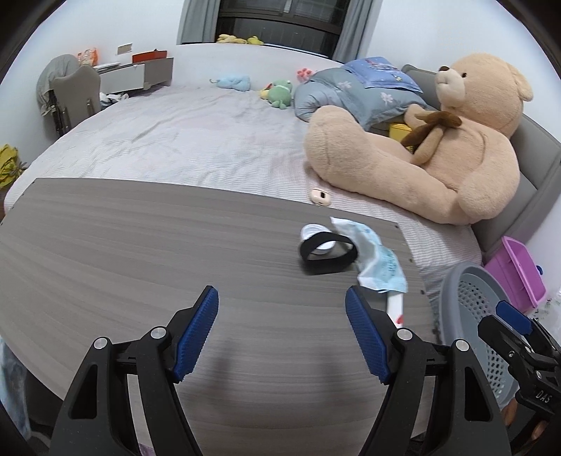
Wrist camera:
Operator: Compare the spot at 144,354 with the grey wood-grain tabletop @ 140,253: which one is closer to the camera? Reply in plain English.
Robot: Looks like the spot at 144,354.
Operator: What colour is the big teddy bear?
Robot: The big teddy bear is tan.
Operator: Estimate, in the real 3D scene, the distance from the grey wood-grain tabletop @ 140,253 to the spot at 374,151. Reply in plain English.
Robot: Estimated: 55.4 centimetres.
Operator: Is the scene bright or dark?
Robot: The scene is brightly lit.
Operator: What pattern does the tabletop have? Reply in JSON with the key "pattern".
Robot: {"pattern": "wood grain"}
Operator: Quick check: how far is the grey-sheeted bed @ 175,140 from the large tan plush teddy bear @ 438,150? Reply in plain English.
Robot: Roughly 87.6 centimetres in a straight line.
